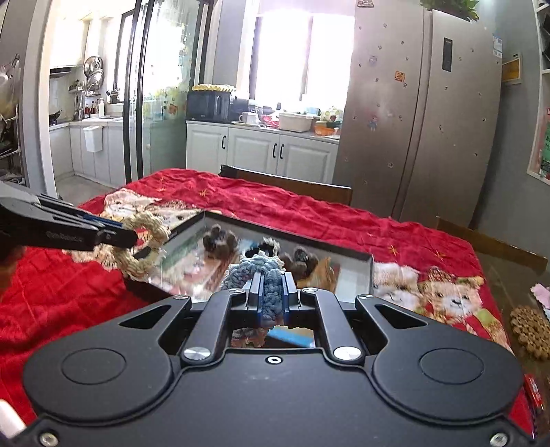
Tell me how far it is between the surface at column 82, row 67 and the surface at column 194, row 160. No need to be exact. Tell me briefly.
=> Roughly 2.8 m.
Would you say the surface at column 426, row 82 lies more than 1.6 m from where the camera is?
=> no
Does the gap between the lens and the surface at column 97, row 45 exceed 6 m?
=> no
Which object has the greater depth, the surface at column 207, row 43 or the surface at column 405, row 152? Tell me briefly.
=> I'd go with the surface at column 207, row 43.
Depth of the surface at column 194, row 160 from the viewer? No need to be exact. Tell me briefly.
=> 2.2 m, roughly.
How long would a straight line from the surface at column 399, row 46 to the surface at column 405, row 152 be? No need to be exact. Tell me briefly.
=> Somewhere around 0.6 m.
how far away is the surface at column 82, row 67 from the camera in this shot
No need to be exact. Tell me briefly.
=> Roughly 2.5 m from the viewpoint.
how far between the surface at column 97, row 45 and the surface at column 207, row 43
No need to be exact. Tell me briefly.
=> Looks like 2.3 m.
